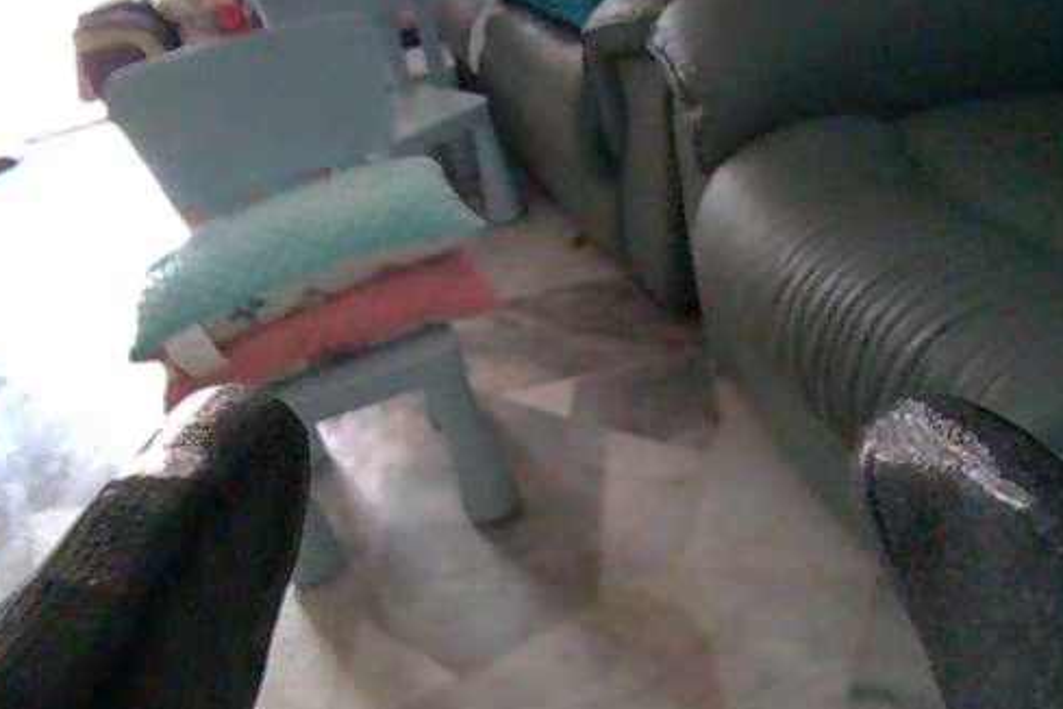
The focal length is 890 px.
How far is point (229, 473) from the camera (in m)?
0.08
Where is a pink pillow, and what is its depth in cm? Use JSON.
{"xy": [401, 301], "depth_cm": 109.3}
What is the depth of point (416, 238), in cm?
106.6
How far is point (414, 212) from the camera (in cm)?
107.2
